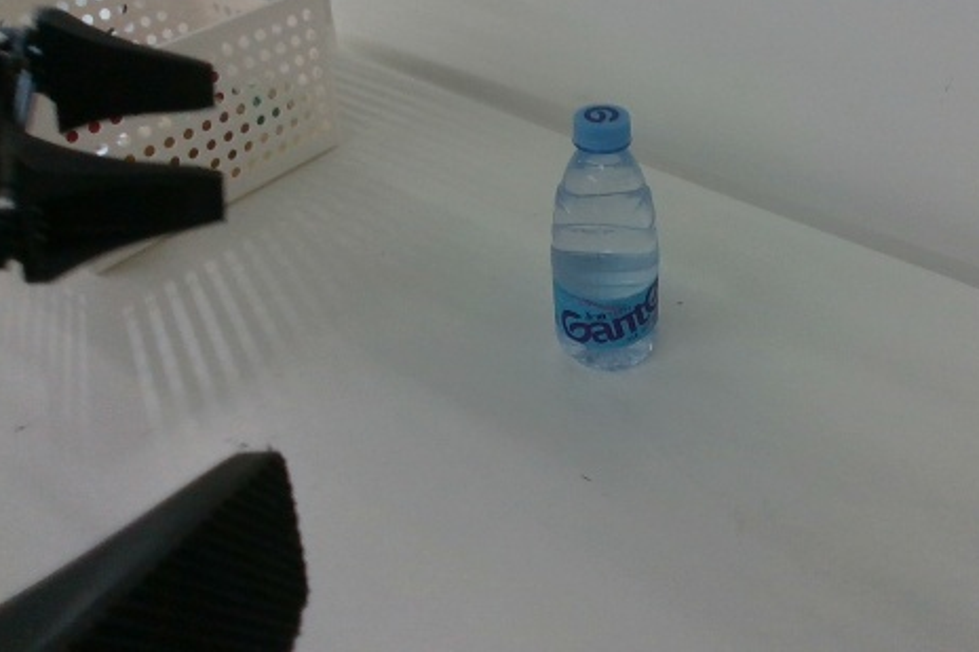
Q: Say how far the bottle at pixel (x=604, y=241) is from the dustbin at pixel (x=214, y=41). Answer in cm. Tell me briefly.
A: Approximately 35.0 centimeters.
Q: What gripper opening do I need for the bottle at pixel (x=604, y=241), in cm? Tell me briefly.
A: Best guess: 6.2 centimeters.
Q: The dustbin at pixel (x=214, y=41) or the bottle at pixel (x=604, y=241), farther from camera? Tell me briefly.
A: The dustbin.
